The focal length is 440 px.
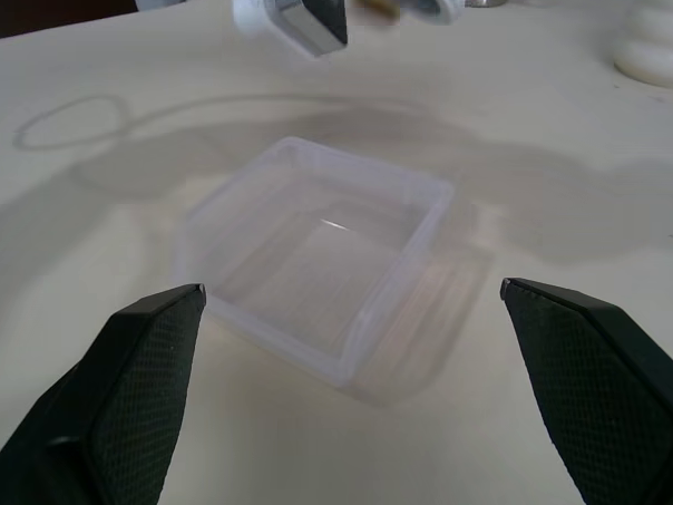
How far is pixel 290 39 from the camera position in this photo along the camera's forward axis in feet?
0.552

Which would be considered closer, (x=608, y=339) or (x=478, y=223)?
(x=608, y=339)

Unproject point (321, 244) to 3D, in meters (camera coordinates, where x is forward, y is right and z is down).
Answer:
(0.251, -0.009, -0.005)

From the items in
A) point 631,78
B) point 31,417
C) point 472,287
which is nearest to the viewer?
point 31,417

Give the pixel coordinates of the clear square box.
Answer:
[319, 270]

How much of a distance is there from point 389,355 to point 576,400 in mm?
126

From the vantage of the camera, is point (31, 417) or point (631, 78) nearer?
point (31, 417)

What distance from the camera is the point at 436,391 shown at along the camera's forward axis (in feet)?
0.608

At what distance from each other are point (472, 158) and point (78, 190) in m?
0.278

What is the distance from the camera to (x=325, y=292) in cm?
22.6

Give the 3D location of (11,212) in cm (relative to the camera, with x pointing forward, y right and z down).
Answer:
(28.1, -21.4, -2.6)

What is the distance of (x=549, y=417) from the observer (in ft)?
0.278

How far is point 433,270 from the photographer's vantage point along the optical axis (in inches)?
9.41

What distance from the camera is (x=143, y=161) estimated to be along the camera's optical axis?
0.320 m

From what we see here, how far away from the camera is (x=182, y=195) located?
28.8cm

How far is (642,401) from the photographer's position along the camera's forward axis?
62 millimetres

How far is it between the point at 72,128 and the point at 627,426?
1.357ft

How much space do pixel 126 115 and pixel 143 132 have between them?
38 mm
